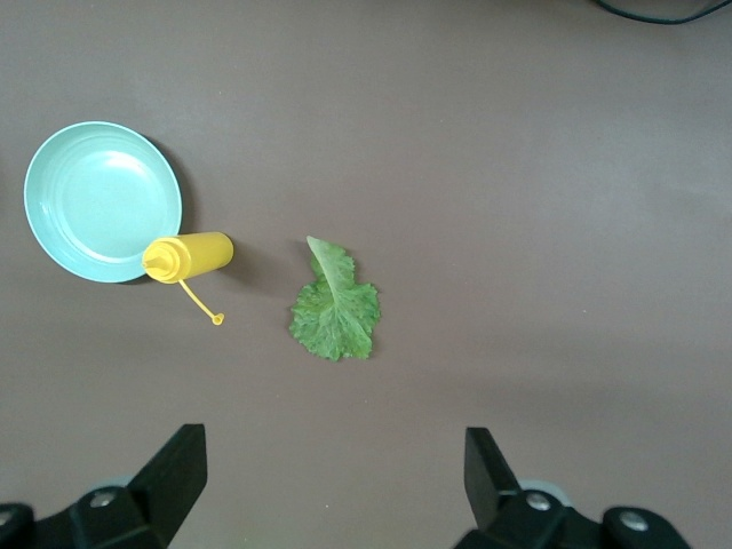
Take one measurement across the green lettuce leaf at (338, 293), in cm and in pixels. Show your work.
True span: about 14.3 cm
Edge pixels: (324, 358), (348, 254)
Span in pixels = sqrt((348 - 324)^2 + (358 - 254)^2) = 107 px
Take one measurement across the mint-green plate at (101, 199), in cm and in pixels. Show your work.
True span: about 19.7 cm
Edge pixels: (52, 258), (149, 142)
Span in pixels = sqrt((149 - 52)^2 + (258 - 142)^2) = 151 px
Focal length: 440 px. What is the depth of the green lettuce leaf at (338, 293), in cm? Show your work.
Depth = focal length * true span / span in pixels = 440 * 14.3 / 107 = 58.8 cm
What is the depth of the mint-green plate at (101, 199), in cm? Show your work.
Depth = focal length * true span / span in pixels = 440 * 19.7 / 151 = 57.4 cm
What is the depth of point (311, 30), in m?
0.535
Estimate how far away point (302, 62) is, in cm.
54.1
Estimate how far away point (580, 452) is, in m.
0.608
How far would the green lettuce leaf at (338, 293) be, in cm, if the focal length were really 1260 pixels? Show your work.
Depth = focal length * true span / span in pixels = 1260 * 14.3 / 107 = 168.4 cm
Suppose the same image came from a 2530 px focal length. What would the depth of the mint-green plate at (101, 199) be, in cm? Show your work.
Depth = focal length * true span / span in pixels = 2530 * 19.7 / 151 = 330.1 cm
